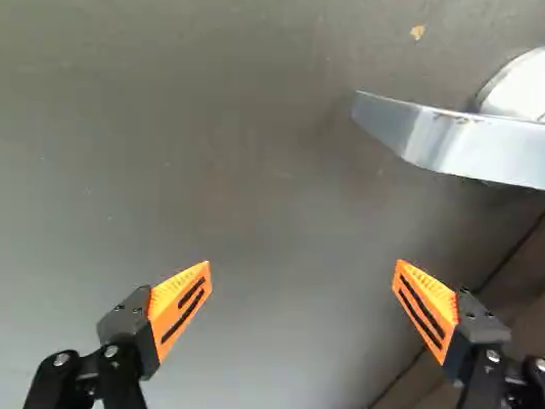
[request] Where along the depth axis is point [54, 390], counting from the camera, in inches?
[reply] 3.7
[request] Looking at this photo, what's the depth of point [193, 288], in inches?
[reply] 6.4
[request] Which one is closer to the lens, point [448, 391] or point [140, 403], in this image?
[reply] point [140, 403]
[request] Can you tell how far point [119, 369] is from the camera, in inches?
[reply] 3.9
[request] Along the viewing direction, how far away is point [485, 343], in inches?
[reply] 3.8
